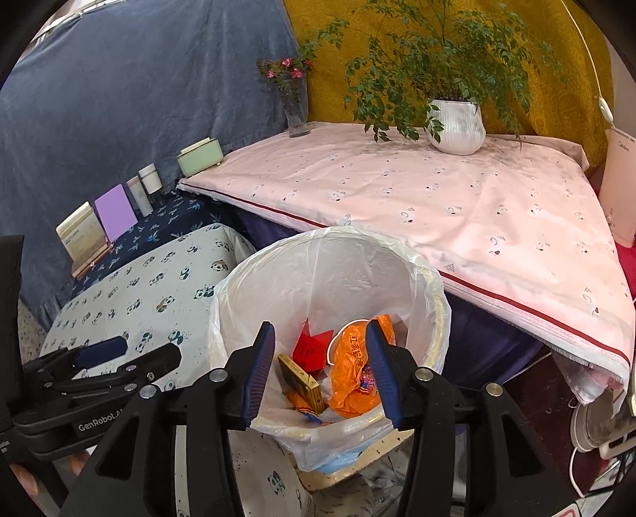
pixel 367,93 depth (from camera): 20 in
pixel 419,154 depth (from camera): 20 in
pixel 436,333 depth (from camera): 7 in
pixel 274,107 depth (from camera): 41 in
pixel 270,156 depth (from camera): 30 in
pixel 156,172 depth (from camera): 34 in
